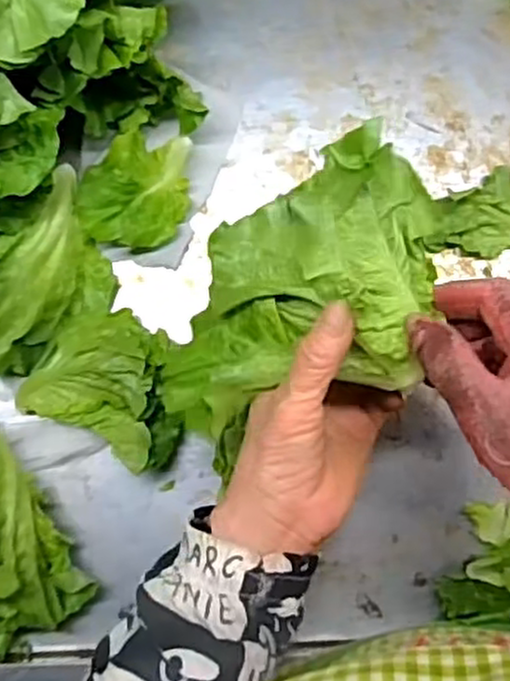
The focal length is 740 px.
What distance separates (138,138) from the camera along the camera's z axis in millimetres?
506

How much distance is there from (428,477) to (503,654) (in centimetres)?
21.9

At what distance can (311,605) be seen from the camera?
506 mm

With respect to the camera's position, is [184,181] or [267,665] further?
[184,181]

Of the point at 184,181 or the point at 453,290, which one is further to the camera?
the point at 184,181

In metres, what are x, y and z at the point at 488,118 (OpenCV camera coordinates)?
(0.173, -0.165, 0.531)

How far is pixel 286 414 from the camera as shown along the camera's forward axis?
1.200 feet

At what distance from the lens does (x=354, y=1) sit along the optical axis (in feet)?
1.782

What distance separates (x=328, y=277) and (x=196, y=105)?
0.201 metres

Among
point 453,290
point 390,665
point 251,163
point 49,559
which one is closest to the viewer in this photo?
point 390,665

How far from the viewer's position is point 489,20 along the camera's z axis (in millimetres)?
541

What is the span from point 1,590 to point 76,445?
0.330 ft

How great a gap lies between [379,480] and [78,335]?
0.747 ft

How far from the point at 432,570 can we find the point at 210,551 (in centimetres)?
19.9

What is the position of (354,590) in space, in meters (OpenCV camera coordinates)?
(0.068, 0.169, 0.506)

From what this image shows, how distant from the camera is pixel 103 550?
20.33 inches

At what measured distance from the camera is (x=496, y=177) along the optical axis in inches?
20.33

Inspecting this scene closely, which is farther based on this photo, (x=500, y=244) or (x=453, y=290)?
(x=500, y=244)

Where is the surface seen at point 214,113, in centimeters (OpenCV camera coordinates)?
(-2.9, -16.8, 54.3)

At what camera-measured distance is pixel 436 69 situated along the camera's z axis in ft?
1.766

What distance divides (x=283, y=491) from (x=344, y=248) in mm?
124

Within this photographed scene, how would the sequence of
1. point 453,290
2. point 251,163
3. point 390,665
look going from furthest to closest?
1. point 251,163
2. point 453,290
3. point 390,665

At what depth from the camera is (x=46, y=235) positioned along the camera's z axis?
0.502 metres
